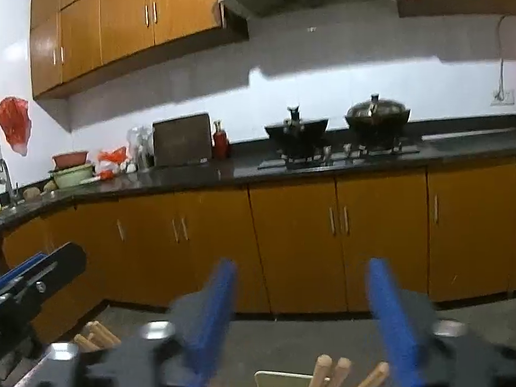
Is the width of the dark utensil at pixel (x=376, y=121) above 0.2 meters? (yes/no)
Yes
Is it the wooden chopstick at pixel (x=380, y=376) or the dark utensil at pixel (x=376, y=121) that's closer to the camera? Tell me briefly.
Should be the wooden chopstick.
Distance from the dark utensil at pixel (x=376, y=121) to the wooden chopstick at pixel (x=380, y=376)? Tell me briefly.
~1.398 meters
